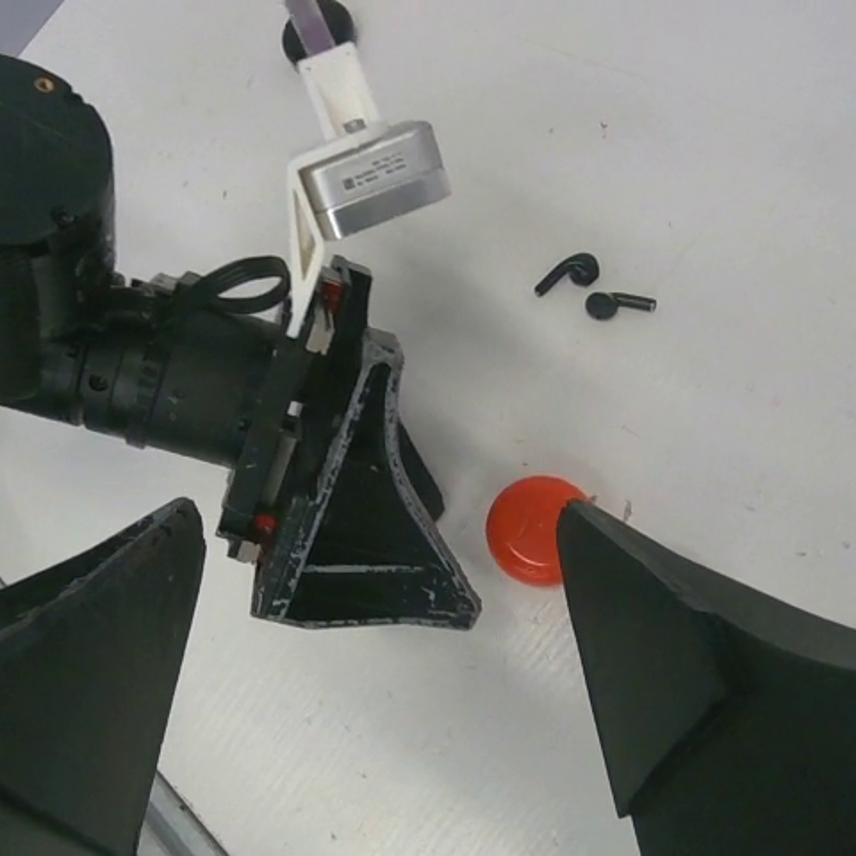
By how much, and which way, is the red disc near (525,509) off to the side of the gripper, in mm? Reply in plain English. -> With respect to the gripper tips, the lateral displacement of the red disc near (525,509) is 62 mm to the right.
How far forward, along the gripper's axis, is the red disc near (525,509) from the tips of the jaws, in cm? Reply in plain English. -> In the pointing direction, the distance still to close between the jaws and the red disc near (525,509) is 8.7 cm.
